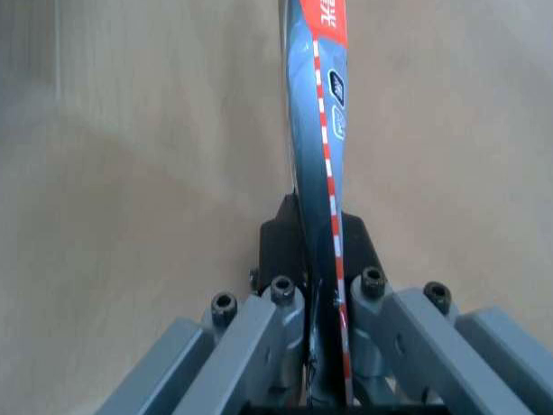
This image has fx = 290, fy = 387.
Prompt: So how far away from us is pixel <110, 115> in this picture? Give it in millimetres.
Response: 181

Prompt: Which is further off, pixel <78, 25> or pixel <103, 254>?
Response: pixel <78, 25>

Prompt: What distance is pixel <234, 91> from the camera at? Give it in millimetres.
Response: 183

